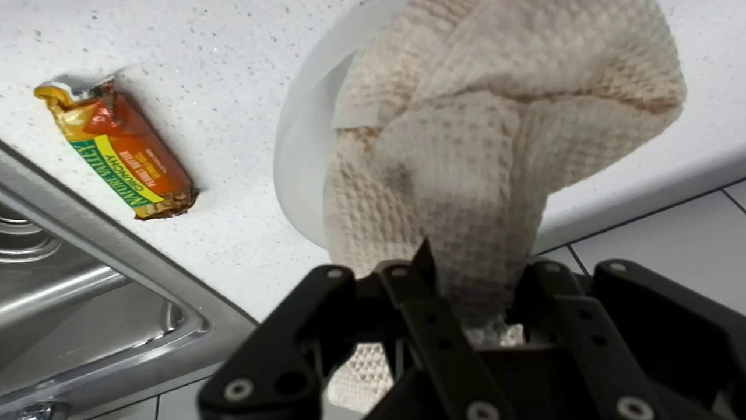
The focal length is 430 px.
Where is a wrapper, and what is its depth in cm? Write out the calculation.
Location: (132, 157)
Edges: (67, 73), (170, 216)
Span in the image = √((170 - 67)² + (216 - 73)²) = 176 px
Physical span ≈ 10.8 cm
Distance = focal length × physical span / span in the image = 430 × 10.8 / 176 = 26.4 cm
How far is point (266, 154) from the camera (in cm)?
31.2
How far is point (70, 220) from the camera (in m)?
0.32
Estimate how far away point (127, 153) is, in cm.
25.9
